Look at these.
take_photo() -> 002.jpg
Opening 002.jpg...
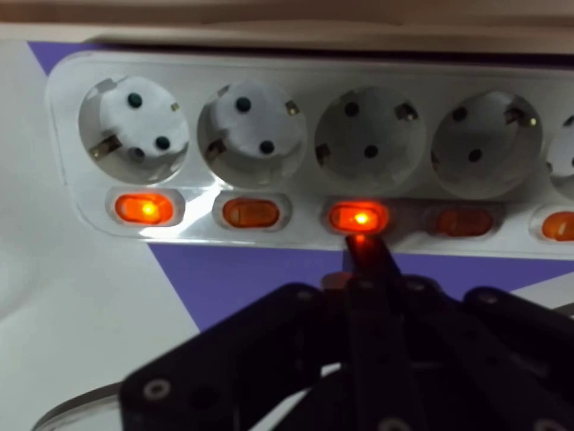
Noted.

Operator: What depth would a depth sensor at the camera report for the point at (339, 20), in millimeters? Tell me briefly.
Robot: Around 174 millimeters.
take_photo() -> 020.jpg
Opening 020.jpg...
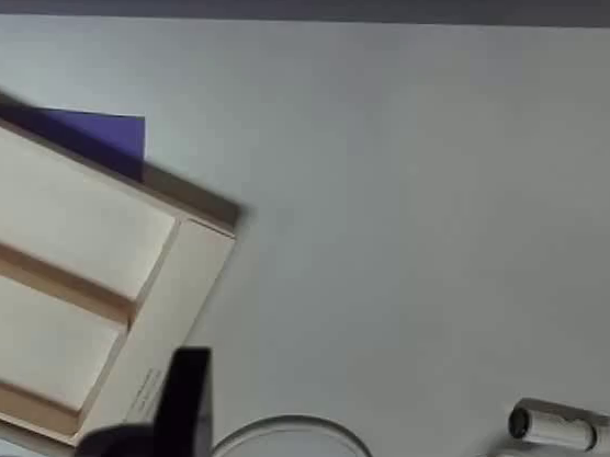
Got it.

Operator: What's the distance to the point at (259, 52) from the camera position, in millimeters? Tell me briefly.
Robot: Around 493 millimeters.
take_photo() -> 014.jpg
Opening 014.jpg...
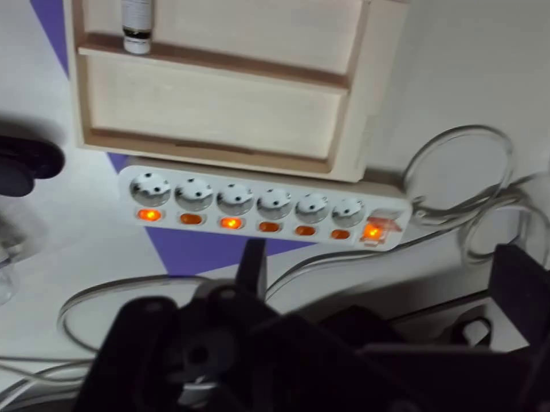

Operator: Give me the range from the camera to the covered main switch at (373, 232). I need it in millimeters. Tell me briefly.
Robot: 484 millimeters.
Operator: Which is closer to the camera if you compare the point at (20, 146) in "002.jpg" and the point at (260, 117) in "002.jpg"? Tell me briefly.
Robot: The point at (260, 117) in "002.jpg" sits closer.
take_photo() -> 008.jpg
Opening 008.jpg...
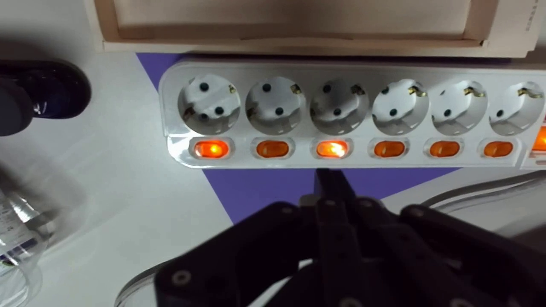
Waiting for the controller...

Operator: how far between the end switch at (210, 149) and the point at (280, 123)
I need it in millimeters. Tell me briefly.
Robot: Somewhere around 51 millimeters.
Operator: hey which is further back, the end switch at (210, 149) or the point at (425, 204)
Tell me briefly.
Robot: The point at (425, 204) is the more distant one.
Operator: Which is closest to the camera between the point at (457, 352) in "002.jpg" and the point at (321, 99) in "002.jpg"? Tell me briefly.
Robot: It looks like the point at (457, 352) in "002.jpg" is nearer.
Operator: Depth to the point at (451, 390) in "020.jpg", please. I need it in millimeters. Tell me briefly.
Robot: About 601 millimeters.
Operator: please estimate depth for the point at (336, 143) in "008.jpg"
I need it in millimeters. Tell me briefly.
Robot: 218 millimeters or so.
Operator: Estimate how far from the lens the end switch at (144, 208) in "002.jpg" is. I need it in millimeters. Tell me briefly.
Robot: Roughly 171 millimeters from the viewpoint.
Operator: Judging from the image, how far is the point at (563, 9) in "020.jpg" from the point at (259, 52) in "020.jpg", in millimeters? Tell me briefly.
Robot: Estimated: 191 millimeters.
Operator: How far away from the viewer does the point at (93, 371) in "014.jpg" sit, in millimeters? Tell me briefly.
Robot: That's 88 millimeters.
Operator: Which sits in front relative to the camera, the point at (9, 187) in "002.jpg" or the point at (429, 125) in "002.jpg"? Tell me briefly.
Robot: The point at (429, 125) in "002.jpg" is nearer the lens.
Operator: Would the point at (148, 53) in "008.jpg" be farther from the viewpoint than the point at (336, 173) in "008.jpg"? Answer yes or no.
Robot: yes
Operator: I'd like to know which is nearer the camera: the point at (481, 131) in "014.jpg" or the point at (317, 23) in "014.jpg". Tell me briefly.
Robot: I'd say the point at (317, 23) in "014.jpg".
